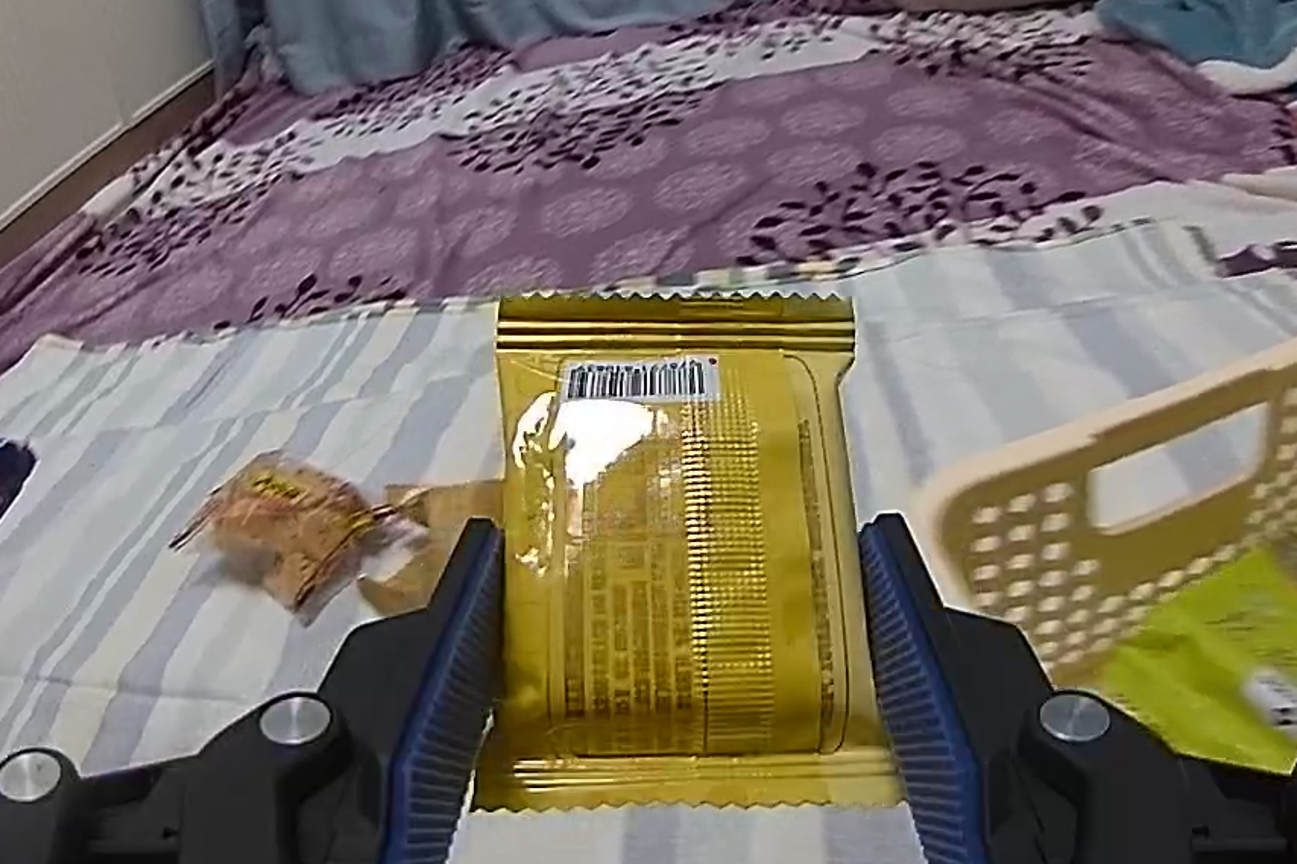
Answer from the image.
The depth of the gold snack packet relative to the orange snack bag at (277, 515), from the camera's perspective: closer.
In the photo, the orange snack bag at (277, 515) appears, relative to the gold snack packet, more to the left.
